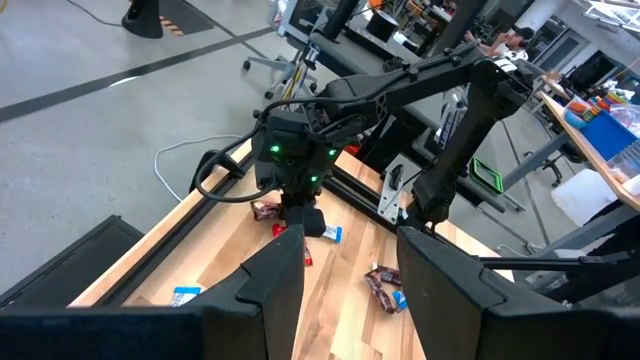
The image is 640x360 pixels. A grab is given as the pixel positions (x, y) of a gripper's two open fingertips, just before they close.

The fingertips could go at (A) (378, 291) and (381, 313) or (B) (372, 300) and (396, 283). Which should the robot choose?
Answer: B

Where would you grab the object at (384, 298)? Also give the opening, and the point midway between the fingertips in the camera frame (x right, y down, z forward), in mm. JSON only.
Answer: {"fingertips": [[370, 299], [397, 283]], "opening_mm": 85, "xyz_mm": [114, 200, 597]}

